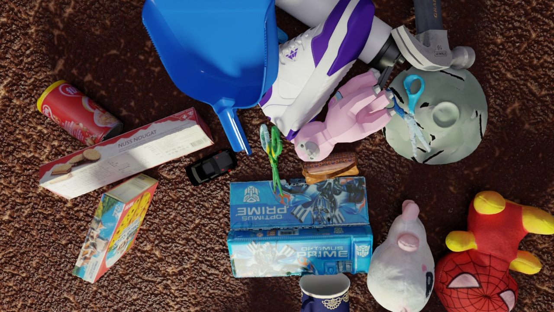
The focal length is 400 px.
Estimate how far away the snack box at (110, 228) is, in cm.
65.7
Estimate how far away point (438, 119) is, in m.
0.589
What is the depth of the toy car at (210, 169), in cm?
68.3
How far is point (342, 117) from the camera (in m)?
0.564
